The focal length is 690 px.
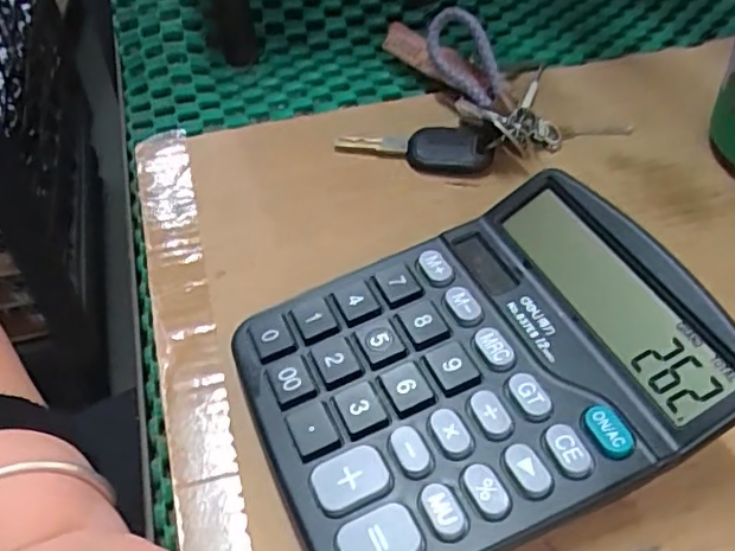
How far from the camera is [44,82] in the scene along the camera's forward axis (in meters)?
1.228

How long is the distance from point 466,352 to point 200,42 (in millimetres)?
290

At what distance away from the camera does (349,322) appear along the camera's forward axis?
251mm

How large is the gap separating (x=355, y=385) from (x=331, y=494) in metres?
0.039

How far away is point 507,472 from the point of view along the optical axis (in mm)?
206

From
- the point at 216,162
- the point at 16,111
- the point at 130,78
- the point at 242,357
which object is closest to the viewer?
the point at 242,357

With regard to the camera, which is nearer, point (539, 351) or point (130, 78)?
point (539, 351)

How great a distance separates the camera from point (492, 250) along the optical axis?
264mm

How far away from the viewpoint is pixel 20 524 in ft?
0.660

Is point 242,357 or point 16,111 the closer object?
point 242,357

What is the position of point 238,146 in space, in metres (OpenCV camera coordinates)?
(-0.067, -0.067, 0.359)

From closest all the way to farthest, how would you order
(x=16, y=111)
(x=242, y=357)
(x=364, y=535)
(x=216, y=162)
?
(x=364, y=535) → (x=242, y=357) → (x=216, y=162) → (x=16, y=111)

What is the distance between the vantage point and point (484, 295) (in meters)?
0.251

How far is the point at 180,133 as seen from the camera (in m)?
0.367

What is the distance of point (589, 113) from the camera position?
37.5cm

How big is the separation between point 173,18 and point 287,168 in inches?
5.97

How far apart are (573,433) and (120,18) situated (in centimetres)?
37.3

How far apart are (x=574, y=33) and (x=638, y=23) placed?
0.048 meters

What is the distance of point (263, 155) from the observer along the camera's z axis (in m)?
0.355

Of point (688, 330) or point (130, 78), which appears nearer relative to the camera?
point (688, 330)

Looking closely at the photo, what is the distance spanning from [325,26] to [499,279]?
10.33 inches

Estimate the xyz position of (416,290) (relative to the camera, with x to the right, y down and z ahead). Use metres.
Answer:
(0.018, 0.006, 0.257)

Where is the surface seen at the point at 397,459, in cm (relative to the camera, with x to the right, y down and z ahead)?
(0.9, 5.7, 21.3)
